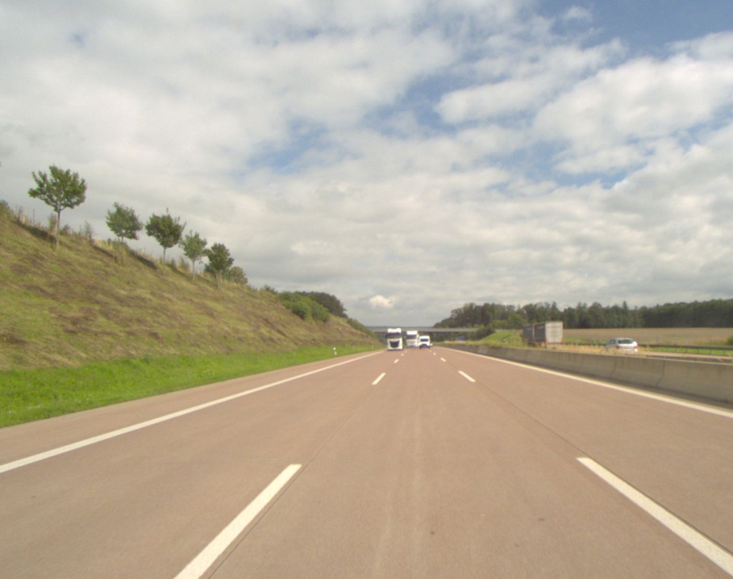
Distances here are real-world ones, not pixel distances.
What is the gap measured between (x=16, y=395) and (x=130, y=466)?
1089 centimetres

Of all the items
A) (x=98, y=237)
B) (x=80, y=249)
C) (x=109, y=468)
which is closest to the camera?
(x=109, y=468)

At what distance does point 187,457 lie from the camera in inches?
306

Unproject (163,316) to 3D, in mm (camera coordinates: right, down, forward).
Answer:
(-13454, 2051, 36439)

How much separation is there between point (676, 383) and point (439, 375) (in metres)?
10.6

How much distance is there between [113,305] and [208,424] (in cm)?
2410

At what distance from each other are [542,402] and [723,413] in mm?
3903

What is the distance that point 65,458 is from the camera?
27.7 feet

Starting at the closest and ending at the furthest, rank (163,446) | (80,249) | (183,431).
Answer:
1. (163,446)
2. (183,431)
3. (80,249)

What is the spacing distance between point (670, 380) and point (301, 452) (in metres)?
10.5

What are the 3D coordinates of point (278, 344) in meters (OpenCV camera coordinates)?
(-8.41, 5.61, 51.71)

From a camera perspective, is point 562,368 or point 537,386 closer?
point 537,386

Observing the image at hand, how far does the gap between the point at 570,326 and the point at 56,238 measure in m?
60.3

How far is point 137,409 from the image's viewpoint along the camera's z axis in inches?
547

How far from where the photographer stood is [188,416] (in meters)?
12.2

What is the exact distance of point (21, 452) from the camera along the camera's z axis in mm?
8846

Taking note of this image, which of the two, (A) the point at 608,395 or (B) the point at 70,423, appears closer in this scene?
(B) the point at 70,423

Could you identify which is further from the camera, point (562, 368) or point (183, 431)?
point (562, 368)

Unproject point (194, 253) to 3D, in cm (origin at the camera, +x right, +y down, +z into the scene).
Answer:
(-1839, -356, 5931)

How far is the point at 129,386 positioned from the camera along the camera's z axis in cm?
2057

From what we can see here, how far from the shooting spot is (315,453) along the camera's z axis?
7.60 m

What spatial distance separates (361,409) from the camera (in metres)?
12.2

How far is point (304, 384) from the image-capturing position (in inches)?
769
